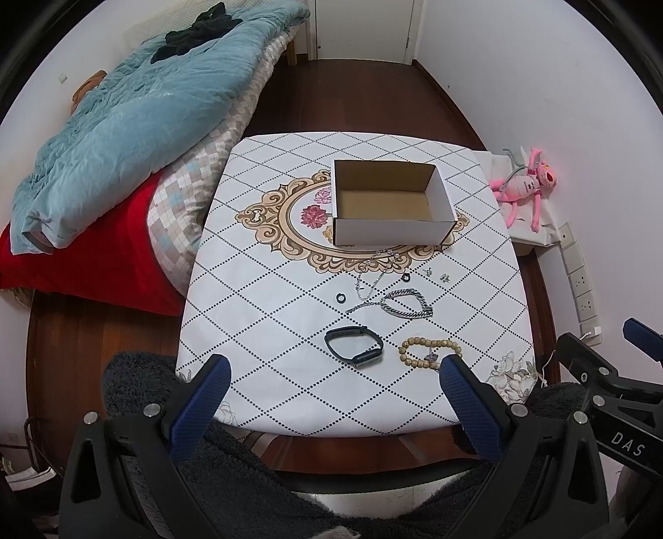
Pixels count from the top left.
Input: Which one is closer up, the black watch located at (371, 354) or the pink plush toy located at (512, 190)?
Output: black watch
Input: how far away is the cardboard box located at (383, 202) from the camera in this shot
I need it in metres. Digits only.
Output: 0.418
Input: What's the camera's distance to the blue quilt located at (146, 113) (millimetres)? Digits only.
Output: 323
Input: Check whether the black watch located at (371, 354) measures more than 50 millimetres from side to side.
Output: yes
